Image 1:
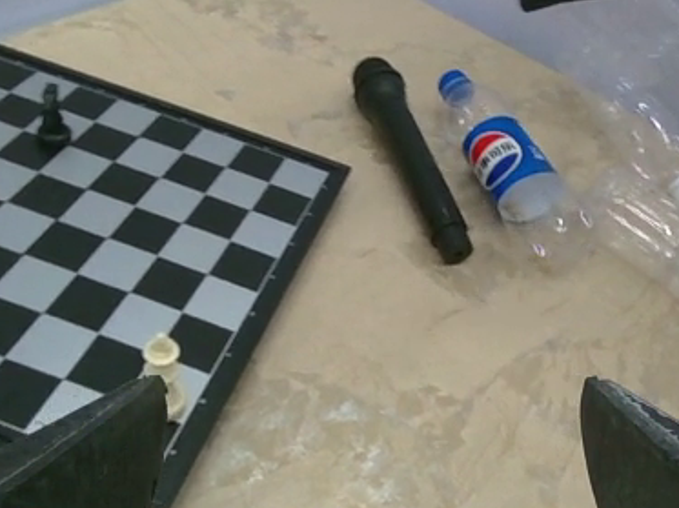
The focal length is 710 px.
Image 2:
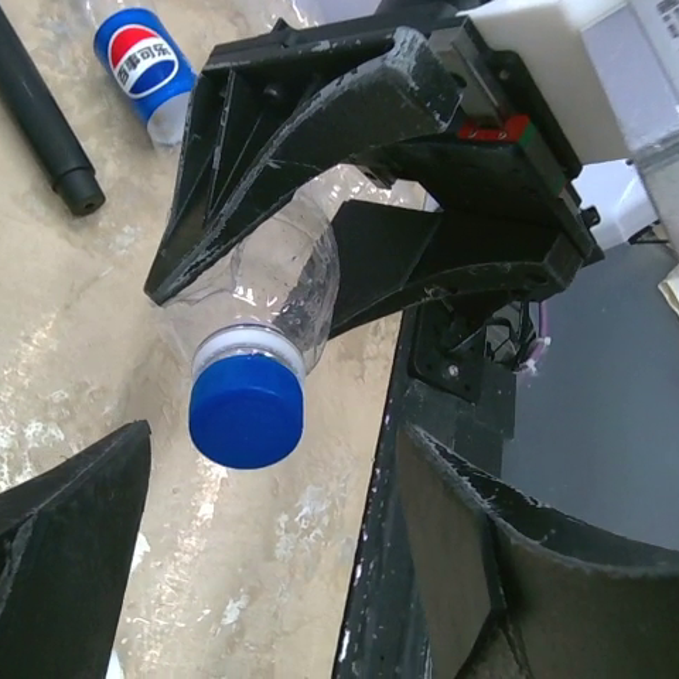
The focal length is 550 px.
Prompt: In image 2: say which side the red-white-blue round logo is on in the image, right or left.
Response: left

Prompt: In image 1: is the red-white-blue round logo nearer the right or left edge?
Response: right

